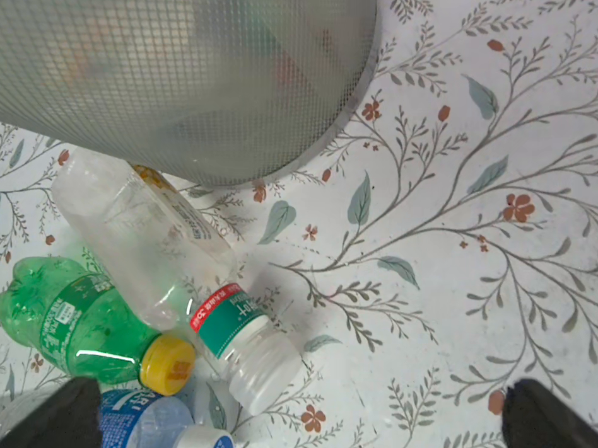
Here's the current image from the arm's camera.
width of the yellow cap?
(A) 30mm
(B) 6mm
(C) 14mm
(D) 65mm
A
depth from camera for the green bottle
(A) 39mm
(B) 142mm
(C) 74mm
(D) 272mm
D
